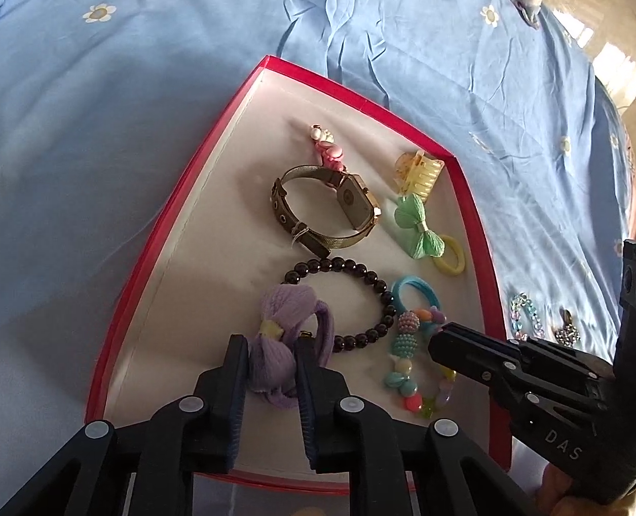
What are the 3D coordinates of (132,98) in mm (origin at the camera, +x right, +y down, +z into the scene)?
(-144, -132, 195)

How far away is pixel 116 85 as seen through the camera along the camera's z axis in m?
0.197

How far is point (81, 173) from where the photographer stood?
0.146 metres

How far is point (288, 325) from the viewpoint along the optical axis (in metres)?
0.126

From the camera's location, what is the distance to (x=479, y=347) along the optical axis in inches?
5.61

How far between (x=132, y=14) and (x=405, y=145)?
37.7 cm

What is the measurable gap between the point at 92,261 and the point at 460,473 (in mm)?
164

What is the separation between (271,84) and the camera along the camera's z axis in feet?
0.802

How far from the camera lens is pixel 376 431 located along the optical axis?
6.9 cm

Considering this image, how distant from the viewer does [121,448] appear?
0.056m

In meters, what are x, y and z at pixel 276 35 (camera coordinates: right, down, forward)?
(-0.041, -0.291, 0.330)

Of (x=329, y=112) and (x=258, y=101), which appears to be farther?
(x=329, y=112)

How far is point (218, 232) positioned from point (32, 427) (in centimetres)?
13.2

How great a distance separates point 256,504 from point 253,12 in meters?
0.481

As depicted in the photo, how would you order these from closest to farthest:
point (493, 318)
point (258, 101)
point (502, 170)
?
1. point (493, 318)
2. point (258, 101)
3. point (502, 170)

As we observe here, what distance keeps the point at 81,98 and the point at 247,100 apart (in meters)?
0.142

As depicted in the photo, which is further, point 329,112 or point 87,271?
point 329,112

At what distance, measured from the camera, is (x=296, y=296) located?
0.135 meters

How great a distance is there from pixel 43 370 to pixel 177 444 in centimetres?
8.8

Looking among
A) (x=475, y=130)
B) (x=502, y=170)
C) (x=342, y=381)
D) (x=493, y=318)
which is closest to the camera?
(x=342, y=381)

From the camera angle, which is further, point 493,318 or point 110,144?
point 493,318

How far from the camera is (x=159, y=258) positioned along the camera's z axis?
0.120m

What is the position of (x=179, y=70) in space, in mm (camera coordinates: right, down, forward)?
(-125, -184, 240)
